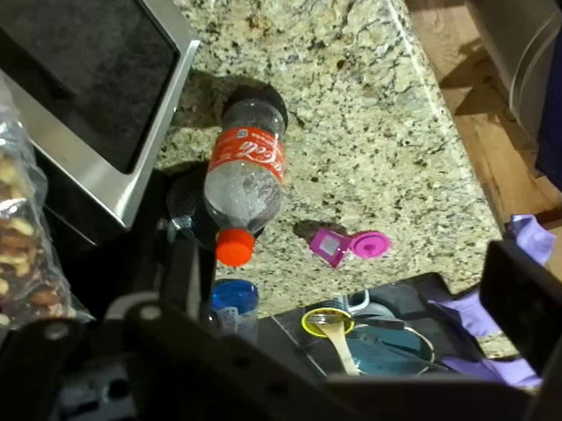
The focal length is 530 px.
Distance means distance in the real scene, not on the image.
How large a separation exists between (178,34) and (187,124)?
0.141 meters

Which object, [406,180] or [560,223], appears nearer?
[406,180]

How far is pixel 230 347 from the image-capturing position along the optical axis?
0.313 feet

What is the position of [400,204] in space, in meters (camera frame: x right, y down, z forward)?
(0.150, -0.008, 0.681)

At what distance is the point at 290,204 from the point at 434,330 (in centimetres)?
45.9

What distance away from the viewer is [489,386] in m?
0.100

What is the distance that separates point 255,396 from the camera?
83 mm

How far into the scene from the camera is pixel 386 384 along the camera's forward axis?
98 mm

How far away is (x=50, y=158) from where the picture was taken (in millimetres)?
270

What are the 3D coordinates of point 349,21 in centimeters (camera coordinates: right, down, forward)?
(6.4, -17.9, 50.3)

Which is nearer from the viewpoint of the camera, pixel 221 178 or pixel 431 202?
pixel 221 178

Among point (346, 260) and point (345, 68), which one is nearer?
point (345, 68)

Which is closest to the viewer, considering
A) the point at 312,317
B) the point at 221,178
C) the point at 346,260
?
the point at 221,178

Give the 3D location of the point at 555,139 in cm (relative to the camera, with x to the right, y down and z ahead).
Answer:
(38.4, -9.9, 77.2)

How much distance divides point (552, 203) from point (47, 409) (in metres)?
1.892

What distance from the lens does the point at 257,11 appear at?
499 mm

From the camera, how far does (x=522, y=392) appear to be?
0.096m

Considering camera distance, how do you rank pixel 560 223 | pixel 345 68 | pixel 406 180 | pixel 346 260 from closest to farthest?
pixel 345 68 < pixel 406 180 < pixel 346 260 < pixel 560 223

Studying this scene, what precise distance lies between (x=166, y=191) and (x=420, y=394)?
0.587 meters

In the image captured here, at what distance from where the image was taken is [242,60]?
0.538 meters

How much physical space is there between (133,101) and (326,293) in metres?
0.501

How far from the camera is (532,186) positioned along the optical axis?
1707 mm

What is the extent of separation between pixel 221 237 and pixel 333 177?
0.246 metres
